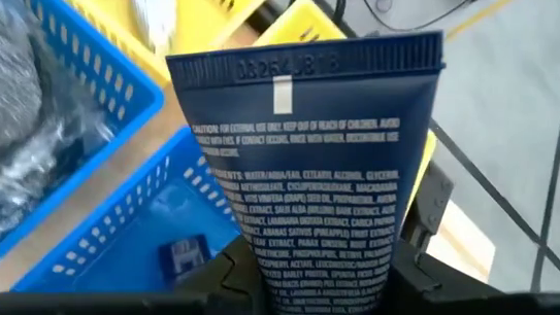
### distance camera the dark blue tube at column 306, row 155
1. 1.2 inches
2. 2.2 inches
2

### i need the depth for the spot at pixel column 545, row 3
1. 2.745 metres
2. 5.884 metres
1

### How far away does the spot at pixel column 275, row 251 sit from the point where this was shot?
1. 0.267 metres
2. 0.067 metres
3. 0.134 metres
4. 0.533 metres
2

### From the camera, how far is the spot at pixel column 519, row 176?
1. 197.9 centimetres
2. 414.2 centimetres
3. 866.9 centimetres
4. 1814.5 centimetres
1

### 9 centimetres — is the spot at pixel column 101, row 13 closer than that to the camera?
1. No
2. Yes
1

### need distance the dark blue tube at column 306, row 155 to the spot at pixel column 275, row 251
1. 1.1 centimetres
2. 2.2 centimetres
2

